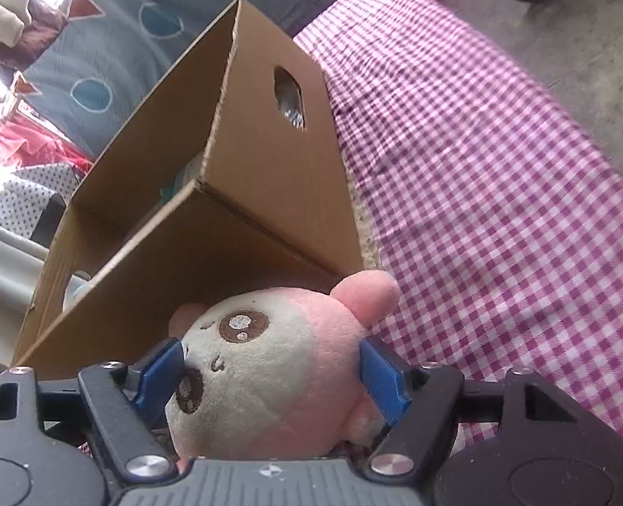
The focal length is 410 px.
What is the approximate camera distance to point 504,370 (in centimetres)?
16.3

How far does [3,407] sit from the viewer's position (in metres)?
0.07

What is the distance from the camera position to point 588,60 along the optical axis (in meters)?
0.69

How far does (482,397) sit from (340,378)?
55 millimetres

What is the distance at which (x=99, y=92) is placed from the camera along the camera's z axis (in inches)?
67.56

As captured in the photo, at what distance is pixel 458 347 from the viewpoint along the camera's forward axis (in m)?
0.18

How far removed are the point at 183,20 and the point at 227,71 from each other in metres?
1.62

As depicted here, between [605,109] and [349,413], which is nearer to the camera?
[349,413]

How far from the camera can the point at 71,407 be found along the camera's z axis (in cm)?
7.6

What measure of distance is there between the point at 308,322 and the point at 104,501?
0.10 m

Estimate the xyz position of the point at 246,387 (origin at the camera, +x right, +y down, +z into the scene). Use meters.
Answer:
(-0.020, 0.042, 0.126)

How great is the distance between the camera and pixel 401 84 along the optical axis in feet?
1.00

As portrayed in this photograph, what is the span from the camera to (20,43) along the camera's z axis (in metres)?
1.07

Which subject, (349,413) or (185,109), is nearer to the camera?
(349,413)

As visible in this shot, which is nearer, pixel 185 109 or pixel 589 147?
pixel 589 147

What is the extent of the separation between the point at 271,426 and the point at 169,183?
1.415 feet

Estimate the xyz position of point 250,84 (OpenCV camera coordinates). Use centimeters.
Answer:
(-3.6, -10.4, 24.3)

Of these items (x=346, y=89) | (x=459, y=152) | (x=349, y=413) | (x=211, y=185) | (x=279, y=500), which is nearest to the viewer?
(x=279, y=500)

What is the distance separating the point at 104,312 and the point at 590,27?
1.06 m

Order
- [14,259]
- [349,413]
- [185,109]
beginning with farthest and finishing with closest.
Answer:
[14,259]
[185,109]
[349,413]

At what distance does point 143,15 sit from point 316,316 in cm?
182.0

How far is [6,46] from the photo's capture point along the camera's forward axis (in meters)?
1.03

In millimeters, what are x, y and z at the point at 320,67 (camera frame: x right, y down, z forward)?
(12, -189, 401)
